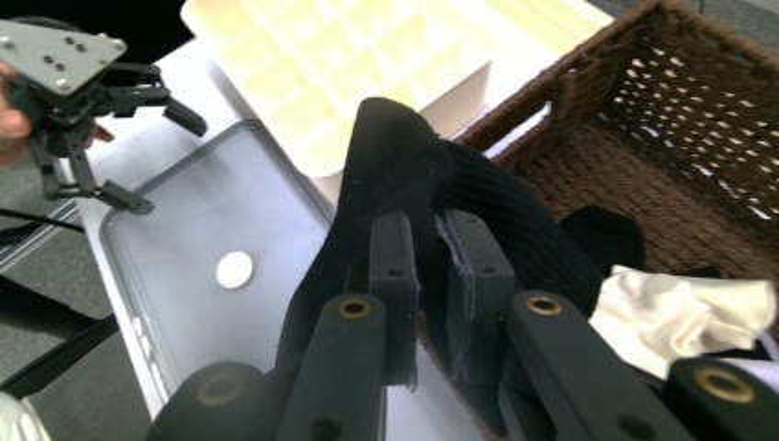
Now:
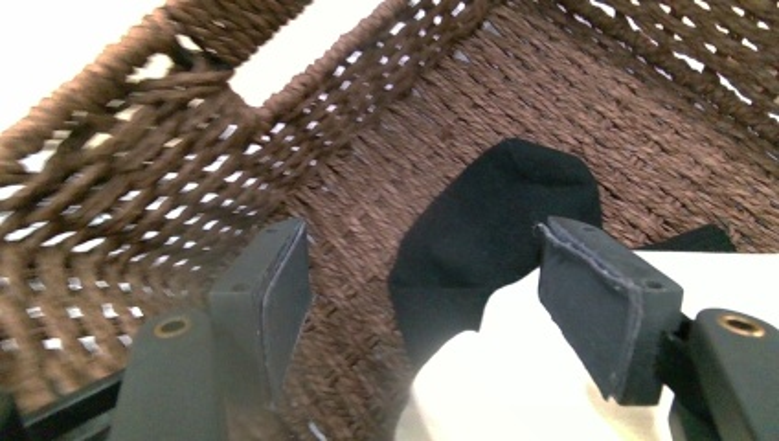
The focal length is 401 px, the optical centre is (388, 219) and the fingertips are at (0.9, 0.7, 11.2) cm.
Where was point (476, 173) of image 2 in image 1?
[569, 223]
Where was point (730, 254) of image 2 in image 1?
[721, 284]
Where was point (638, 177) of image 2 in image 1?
[668, 235]
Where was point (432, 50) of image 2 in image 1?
[543, 145]
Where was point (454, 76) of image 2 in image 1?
[554, 162]
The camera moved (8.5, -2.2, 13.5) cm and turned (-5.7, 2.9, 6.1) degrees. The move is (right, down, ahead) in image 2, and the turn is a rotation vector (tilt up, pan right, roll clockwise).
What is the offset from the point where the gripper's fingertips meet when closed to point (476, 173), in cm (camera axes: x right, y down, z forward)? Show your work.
Same point in image 1: (569, 223)
Lens distortion: small
Corrected for the turn = (569, 223) rotated by (5.7, -2.9, -6.1) degrees = (543, 165)
Disparity in x = 543 - 476 = 67 px
Pixels from centre = 543 - 388 = 155 px
Depth = (focal length × move right - pixels from centre × move ahead) / disparity = (401 × 8.5 - 155 × 13.5) / 67 = (3408.5 - 2092.5) / 67 = 1316 / 67 = 19.6 cm
Right of the camera = (x - centre x) × depth / focal length = (476 - 388) × 19.6 / 401 = 4.3 cm
Down from the camera = (y - centre y) × depth / focal length = (173 - 219) × 19.6 / 401 = -2.2 cm
From the fingertips = (right, down, depth) - fingertips = (4.3, -2.2, 19.6) - (0.9, 0.7, 11.2) = (3.4, -2.9, 8.4) cm
Between the fingers? no
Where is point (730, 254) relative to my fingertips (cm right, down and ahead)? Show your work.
Same point in image 1: (721, 284)
Lens distortion: small
Corrected for the turn = (721, 284) rotated by (5.7, -2.9, -6.1) degrees = (689, 209)
Disparity in y = 209 - 254 = -45 px
Pixels from centre = 209 - 219 = -10 px
Depth = (focal length × move down - pixels from centre × move ahead) / disparity = (401 × (-2.2) - (-10) × 13.5) / (-45) = (-882.2 - (-135)) / (-45) = -747.2 / (-45) = 16.6 cm
Right of the camera ≈ 14.3 cm
Down from the camera ≈ 1.5 cm
From the fingertips = (right, down, depth) - fingertips = (14.3, 1.5, 16.6) - (0.9, 0.7, 11.2) = (13.4, 0.8, 5.4) cm
Between the fingers? no
